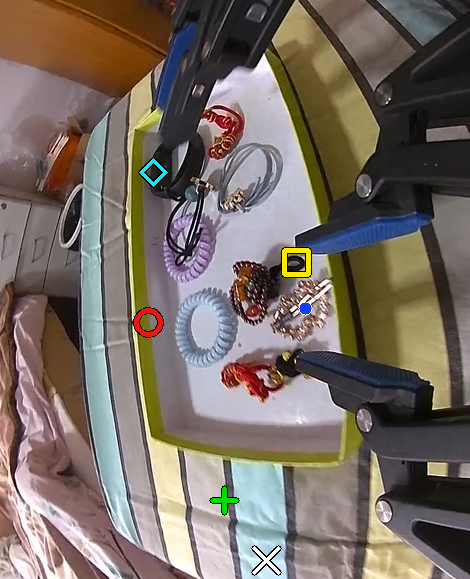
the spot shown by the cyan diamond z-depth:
0.256m
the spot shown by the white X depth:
0.164m
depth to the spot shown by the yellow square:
0.182m
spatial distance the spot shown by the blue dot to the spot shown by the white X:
0.187m
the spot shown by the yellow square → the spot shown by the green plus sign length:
0.181m
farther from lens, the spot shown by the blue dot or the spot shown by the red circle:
the spot shown by the red circle
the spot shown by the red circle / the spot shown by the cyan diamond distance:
0.131m
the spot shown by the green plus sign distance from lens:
0.199m
